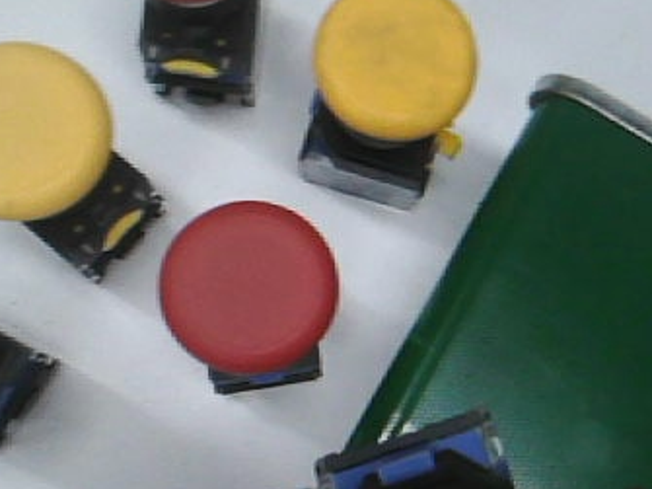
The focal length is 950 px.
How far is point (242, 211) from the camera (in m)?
0.209
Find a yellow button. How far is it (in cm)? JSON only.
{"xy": [14, 119], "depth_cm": 20.3}
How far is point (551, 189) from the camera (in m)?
0.227
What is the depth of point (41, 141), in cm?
20.3
